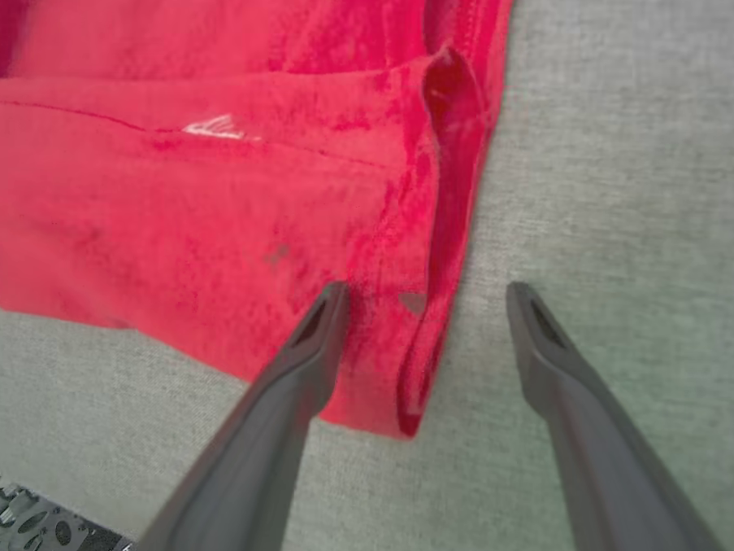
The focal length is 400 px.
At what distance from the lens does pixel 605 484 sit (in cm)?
5.6

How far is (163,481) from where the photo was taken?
0.513 feet

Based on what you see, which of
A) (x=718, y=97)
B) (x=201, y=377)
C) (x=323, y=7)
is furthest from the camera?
(x=201, y=377)

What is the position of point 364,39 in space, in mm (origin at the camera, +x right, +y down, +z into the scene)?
(-1, -68, 114)

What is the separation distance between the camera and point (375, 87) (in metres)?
0.113

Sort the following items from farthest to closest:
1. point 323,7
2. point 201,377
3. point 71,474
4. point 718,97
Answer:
1. point 71,474
2. point 201,377
3. point 323,7
4. point 718,97

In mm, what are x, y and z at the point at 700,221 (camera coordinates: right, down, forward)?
(83, -13, 88)

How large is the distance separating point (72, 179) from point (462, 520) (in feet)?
0.578

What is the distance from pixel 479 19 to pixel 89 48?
0.481 feet

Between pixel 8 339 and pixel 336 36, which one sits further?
pixel 8 339

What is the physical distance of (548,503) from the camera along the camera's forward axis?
0.103m

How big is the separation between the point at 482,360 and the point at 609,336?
0.034 meters

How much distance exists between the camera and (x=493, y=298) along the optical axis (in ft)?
0.347

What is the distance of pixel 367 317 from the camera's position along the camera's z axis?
115mm

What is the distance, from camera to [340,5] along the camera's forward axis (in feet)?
0.371

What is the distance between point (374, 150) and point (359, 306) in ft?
0.148

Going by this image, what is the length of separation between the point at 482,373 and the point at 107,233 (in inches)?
5.35

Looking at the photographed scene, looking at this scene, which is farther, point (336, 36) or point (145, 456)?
point (145, 456)

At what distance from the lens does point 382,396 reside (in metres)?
0.116

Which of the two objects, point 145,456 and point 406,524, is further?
point 145,456

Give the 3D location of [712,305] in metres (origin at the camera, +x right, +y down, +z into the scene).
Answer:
(0.085, 0.008, 0.087)

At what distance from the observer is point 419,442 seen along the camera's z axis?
0.379 ft

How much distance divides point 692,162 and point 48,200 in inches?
8.35
